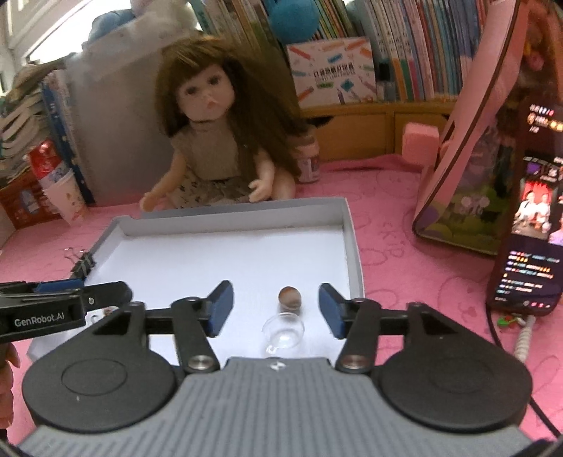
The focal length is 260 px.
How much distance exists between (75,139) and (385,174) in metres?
0.557

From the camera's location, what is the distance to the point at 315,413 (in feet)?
0.132

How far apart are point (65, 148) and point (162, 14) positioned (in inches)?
12.33

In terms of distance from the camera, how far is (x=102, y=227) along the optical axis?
369 millimetres

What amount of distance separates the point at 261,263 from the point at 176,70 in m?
0.226

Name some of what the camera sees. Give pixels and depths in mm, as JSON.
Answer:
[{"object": "brown ball", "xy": [290, 296], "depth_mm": 200}, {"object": "wooden shelf", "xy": [379, 123], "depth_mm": 341}]

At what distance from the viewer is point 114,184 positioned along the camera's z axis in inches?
16.81

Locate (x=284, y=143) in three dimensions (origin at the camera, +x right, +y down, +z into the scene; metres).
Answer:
(0.007, -0.097, 0.309)

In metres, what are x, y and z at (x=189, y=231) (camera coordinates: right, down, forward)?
(-0.107, 0.009, 0.305)

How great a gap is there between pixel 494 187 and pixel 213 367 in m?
0.244

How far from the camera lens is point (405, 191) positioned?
308 mm

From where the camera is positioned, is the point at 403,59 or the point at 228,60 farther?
the point at 403,59

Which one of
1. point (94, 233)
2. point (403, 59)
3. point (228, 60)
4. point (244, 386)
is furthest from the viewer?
point (94, 233)

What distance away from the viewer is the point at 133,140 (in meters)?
0.390

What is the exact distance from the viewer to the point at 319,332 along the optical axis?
0.606 feet

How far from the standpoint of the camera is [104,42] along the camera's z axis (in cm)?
29.5

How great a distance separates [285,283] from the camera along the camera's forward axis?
22.8 centimetres

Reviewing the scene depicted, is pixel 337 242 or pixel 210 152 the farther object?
pixel 210 152
